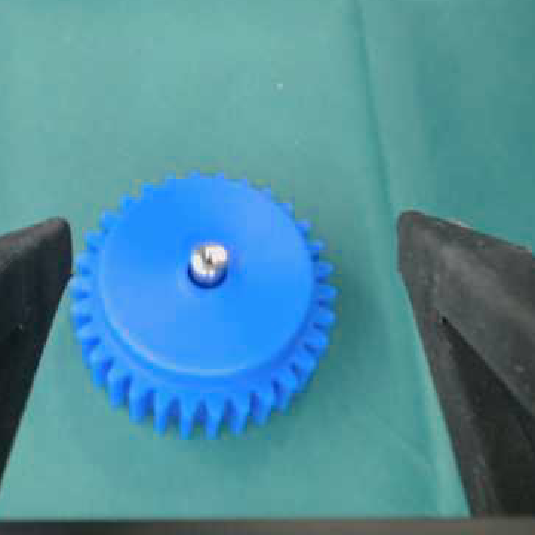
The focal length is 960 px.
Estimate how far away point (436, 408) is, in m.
0.34
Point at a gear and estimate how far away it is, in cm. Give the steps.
Pixel: (203, 297)
Edges: (74, 323), (334, 288)
Size in the image = sqrt((334 - 74)**2 + (323 - 288)**2) = 262 px
Actual size ~ 8.9 cm
Distance from the camera = focal length * actual size / size in the image = 960 * 8.9 / 262 = 32.6 cm
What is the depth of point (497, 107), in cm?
40.3
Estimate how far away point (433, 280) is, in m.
0.15
